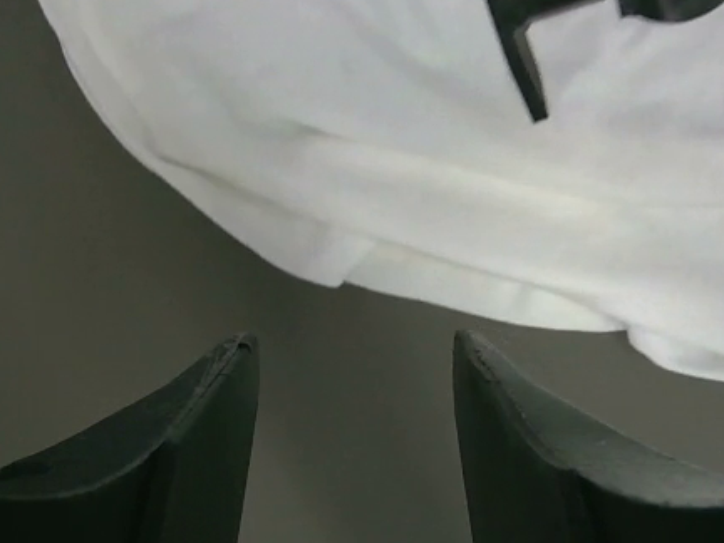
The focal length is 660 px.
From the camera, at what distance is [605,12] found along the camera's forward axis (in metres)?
0.242

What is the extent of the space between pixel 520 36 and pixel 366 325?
0.131 metres

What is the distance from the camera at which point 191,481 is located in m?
0.089

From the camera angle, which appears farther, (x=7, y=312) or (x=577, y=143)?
(x=7, y=312)

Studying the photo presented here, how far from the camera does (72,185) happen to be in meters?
0.289

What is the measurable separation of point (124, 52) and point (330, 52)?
3.50 inches

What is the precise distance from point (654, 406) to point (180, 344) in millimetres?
205

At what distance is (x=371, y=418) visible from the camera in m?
0.290

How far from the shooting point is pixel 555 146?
254mm

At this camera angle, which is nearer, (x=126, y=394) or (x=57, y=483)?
(x=57, y=483)

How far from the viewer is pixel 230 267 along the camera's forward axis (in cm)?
28.5

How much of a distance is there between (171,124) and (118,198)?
4.2 centimetres

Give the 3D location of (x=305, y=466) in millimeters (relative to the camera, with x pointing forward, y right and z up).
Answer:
(299, -26, -89)

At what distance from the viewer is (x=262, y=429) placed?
0.980 feet

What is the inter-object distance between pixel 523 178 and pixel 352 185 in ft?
0.224

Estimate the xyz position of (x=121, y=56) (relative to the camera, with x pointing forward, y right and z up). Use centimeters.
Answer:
(27.3, -10.2, 9.1)

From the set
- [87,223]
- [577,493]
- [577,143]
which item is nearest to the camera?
[577,493]

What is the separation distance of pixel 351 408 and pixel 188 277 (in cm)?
9.2

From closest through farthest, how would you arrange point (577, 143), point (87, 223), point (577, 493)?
point (577, 493) < point (577, 143) < point (87, 223)

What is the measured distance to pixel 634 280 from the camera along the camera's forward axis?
0.854 ft

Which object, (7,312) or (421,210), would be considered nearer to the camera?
(421,210)

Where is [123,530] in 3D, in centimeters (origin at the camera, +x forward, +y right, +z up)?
(6.4, -2.4, -2.6)

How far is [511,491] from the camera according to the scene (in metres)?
0.089
